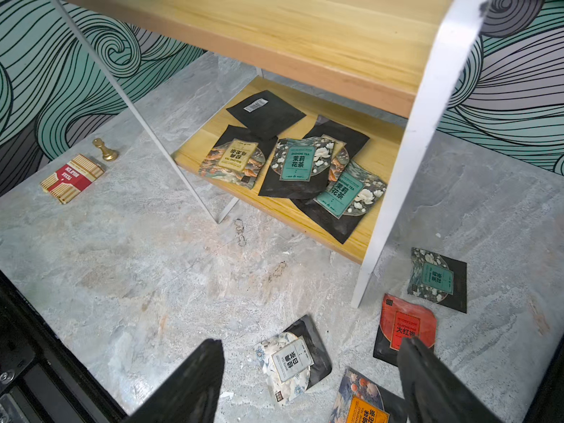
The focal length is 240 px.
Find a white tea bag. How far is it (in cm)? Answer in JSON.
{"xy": [291, 360], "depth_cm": 34.2}
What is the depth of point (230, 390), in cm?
33.1
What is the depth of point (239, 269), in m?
0.411
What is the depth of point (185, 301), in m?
0.389
